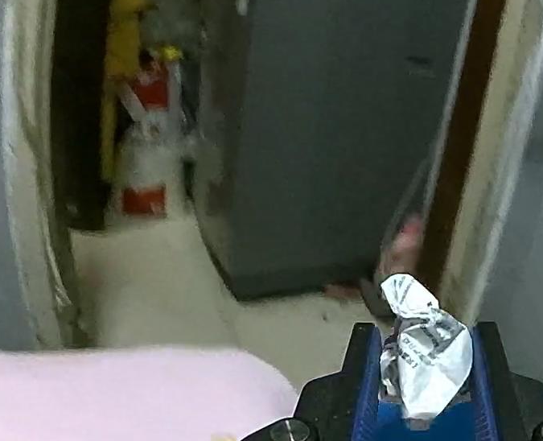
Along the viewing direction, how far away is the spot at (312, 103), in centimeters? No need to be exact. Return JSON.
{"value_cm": 101}
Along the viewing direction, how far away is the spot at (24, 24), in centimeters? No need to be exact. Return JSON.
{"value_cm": 51}
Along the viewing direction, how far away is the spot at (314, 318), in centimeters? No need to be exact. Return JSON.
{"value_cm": 117}
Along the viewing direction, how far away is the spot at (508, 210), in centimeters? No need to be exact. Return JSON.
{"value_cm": 78}
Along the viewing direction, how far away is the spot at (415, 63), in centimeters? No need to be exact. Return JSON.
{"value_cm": 104}
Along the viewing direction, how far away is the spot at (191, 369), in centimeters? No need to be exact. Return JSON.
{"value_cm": 29}
